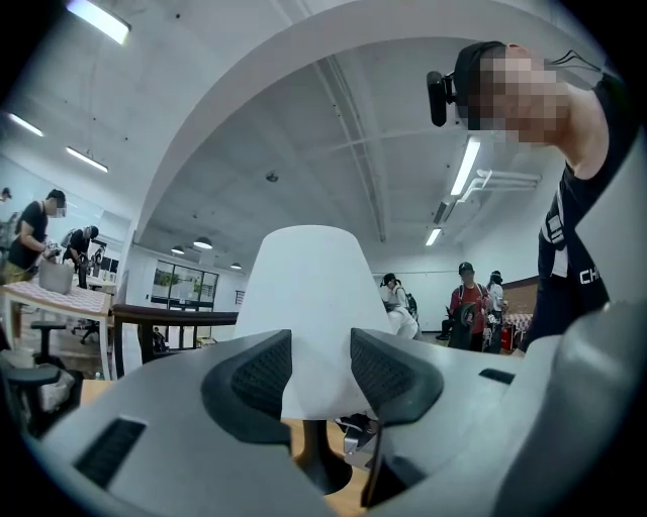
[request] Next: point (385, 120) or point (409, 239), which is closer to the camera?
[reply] point (385, 120)
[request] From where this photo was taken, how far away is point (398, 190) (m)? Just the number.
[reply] 3.25
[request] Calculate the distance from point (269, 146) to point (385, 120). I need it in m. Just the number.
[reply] 2.07
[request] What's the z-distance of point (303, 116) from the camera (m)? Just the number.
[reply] 1.90
